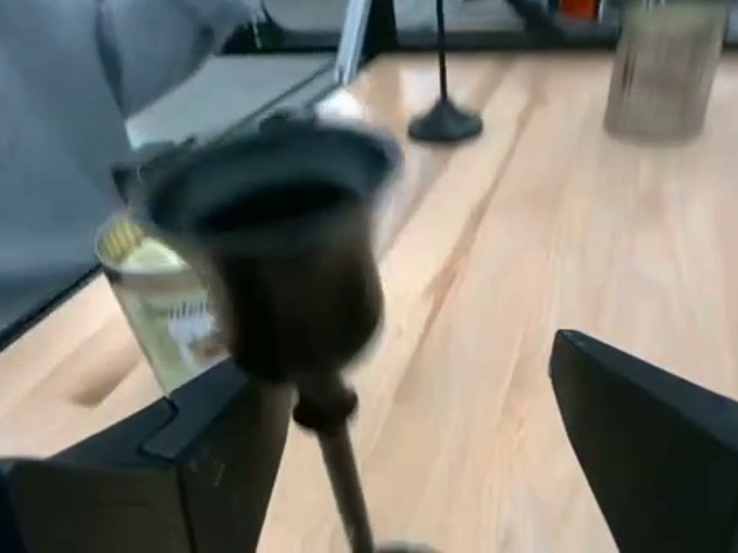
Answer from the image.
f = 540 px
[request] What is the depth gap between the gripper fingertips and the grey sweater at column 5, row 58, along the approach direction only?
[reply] Roughly 30.6 cm.
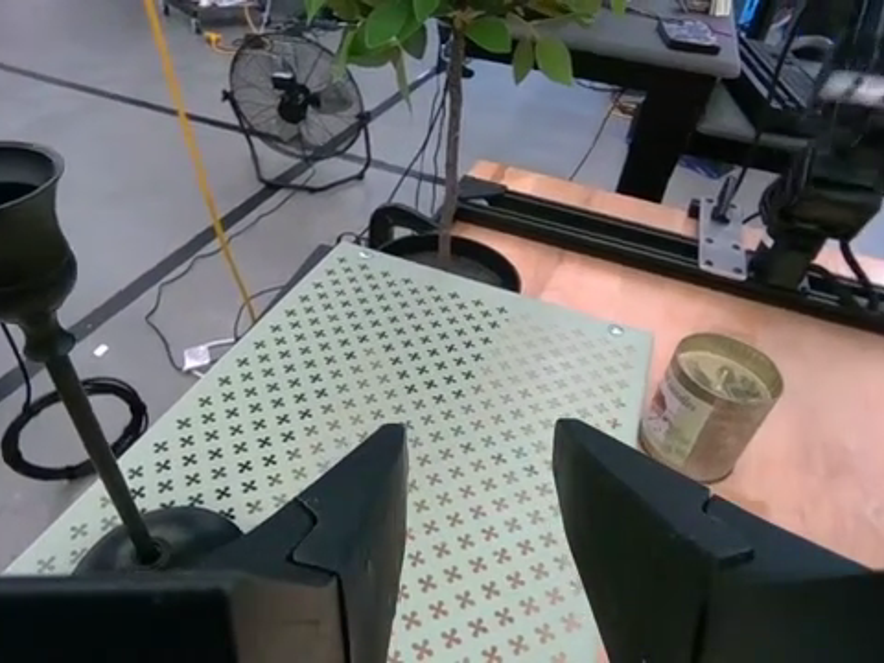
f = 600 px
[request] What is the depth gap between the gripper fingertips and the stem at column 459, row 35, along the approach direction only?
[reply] Roughly 28.5 cm.
